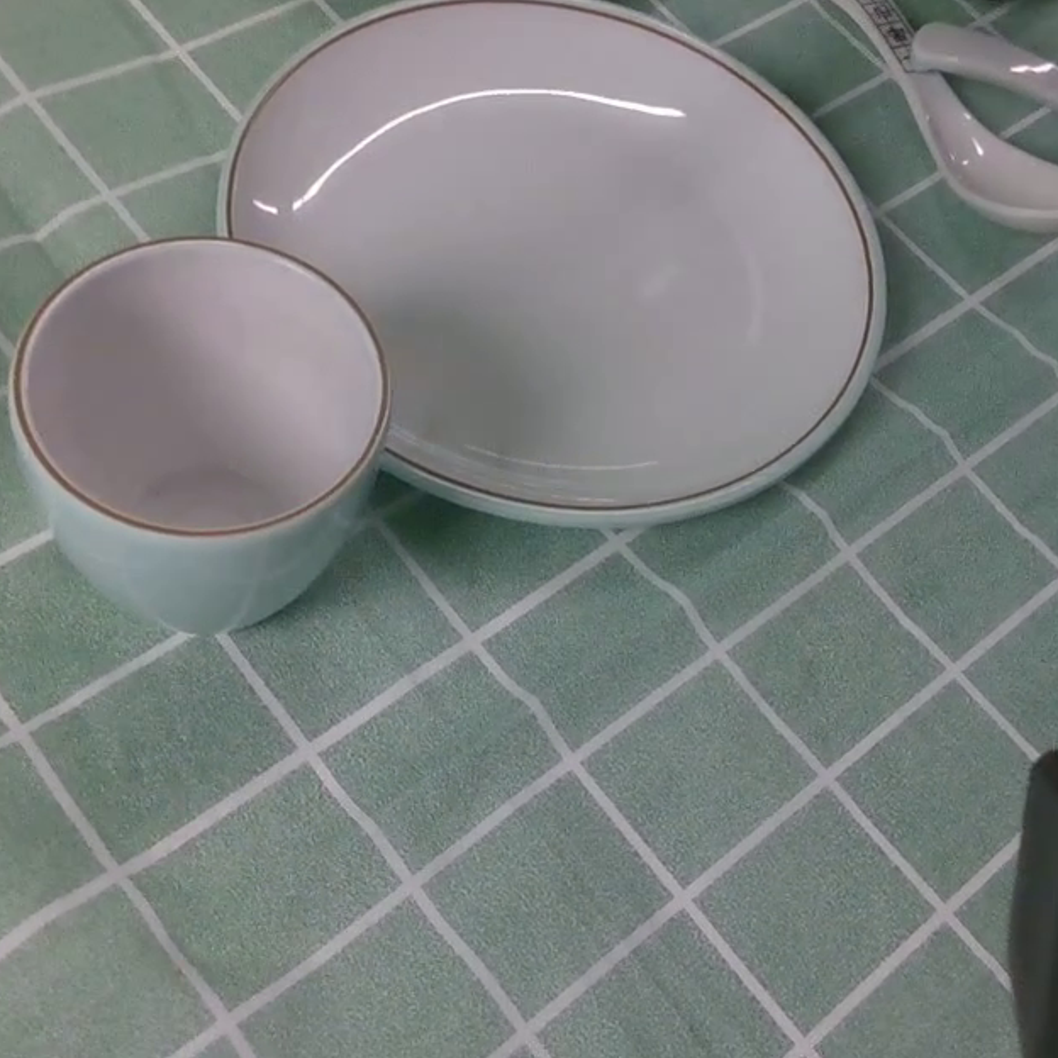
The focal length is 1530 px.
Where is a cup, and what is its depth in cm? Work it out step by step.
Position in the image: (200, 384)
Edge pixels: (139, 611), (244, 243)
Size in the image = √((244 − 139)² + (611 − 243)²) = 383 px
True size ≈ 8.0 cm
Depth = focal length × true size / size in the image = 1530 × 8.0 / 383 = 32.0 cm
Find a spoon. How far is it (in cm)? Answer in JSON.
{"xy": [1036, 197], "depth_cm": 45.2}
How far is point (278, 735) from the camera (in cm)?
34.4
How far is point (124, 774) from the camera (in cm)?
33.3
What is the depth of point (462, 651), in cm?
36.3
